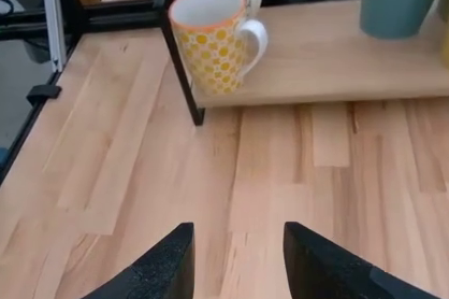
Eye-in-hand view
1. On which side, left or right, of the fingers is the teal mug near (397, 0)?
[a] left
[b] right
[b] right
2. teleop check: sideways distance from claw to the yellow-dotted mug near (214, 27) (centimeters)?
left 0.7 centimetres
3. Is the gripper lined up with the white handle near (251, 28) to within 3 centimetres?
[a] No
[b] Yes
[a] No
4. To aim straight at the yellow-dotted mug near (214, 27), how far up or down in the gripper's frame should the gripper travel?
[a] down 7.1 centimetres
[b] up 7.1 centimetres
[b] up 7.1 centimetres
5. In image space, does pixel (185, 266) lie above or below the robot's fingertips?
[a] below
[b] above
[a] below
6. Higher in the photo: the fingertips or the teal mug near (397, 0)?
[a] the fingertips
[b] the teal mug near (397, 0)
[b] the teal mug near (397, 0)
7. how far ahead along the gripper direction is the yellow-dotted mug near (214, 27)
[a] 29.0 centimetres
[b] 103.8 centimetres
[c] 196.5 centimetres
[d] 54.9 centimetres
[a] 29.0 centimetres
